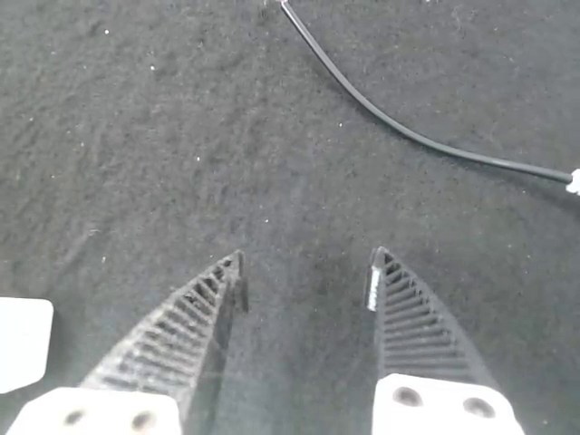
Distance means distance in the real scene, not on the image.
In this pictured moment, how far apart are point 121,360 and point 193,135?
101 mm

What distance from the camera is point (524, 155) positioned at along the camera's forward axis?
6.14 inches

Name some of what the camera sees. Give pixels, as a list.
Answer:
- black cable (410, 134)

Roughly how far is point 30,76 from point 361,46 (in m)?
0.14

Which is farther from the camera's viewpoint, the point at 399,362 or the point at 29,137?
the point at 29,137

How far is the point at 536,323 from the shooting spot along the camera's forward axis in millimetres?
142

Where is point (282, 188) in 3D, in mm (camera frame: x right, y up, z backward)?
(-1, 8, -159)

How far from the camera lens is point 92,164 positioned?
167 millimetres

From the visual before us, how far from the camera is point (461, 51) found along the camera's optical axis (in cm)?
16.7

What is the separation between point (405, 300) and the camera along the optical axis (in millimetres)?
104

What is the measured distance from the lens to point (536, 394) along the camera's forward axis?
13.7 centimetres

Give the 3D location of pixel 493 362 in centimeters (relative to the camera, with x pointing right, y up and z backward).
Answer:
(7.1, -5.2, -14.0)

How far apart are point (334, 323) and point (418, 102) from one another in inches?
3.61

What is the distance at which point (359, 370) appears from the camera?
0.14 meters

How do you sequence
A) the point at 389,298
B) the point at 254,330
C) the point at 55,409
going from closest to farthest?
the point at 55,409 < the point at 389,298 < the point at 254,330

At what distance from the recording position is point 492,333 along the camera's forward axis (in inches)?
5.62

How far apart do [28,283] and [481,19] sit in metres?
0.21
